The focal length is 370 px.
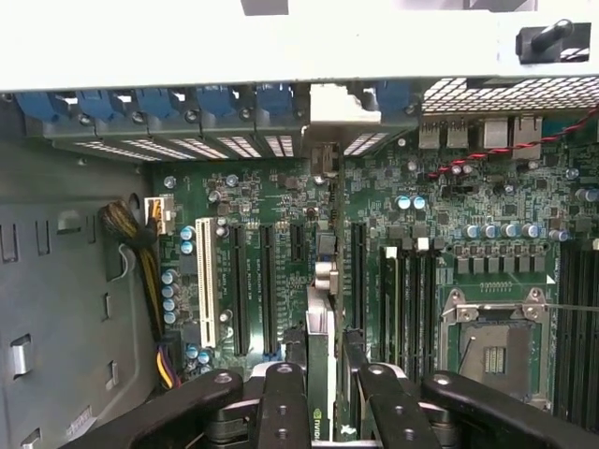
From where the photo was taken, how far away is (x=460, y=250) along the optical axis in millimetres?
249

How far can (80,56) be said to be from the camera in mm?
95

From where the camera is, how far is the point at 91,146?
0.157m

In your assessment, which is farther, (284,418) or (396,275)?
(396,275)

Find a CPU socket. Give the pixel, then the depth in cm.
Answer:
[492,345], 25.3 cm

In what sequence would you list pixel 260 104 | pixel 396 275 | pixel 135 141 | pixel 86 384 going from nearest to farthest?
pixel 260 104 → pixel 135 141 → pixel 86 384 → pixel 396 275

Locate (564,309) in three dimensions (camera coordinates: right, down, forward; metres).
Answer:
(0.171, 0.051, 0.233)

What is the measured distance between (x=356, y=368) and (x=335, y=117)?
0.267ft

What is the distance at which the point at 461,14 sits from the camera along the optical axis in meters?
0.094

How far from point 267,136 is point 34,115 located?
0.275ft

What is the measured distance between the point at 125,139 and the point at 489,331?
0.250m

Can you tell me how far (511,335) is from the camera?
0.827 ft

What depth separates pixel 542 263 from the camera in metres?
0.244

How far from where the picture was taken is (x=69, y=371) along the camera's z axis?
0.165 meters

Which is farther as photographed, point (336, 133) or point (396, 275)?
point (396, 275)

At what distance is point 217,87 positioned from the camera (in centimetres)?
12.0

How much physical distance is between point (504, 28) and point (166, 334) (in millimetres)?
245

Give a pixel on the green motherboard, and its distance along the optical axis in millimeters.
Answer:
[469, 206], 247 millimeters

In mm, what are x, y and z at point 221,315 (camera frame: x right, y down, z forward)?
(-51, 57, 243)

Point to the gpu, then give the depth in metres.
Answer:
(319, 365), 0.139 metres
